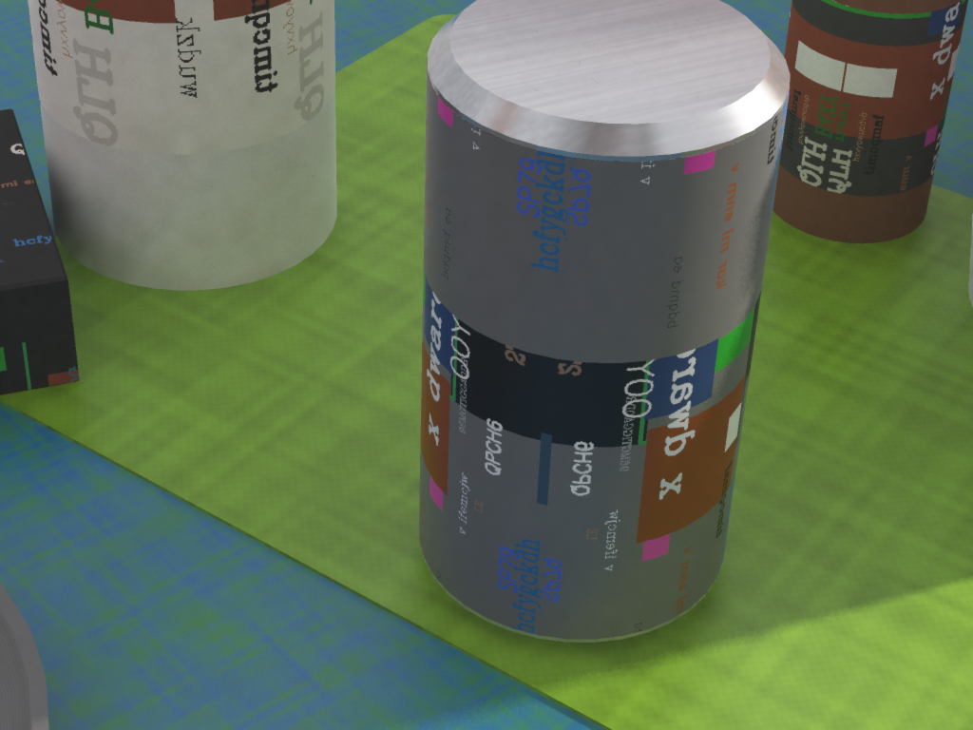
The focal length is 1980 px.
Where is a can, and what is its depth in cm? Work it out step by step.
Position in the image: (590, 303)
Edge pixels: (423, 317), (756, 323)
Apparent size = √((756 − 423)² + (323 − 317)²) = 333 px
Actual size ≈ 6.4 cm
Depth = focal length × actual size / apparent size = 1980 × 6.4 / 333 = 38.1 cm
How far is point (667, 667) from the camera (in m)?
0.402
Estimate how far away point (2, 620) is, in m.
0.376
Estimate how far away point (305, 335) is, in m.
0.490
